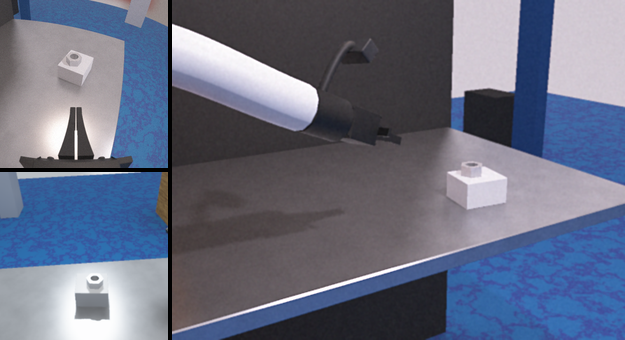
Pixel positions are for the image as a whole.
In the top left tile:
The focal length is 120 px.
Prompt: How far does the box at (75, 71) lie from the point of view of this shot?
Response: 13.1 in

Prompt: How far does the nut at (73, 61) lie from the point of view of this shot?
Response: 13.0 in

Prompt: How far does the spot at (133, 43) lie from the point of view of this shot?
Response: 83.4 in

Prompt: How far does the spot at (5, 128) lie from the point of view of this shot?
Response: 9.9 in

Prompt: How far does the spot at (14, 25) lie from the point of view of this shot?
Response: 22.6 in

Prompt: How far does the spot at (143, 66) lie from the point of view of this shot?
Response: 67.6 in

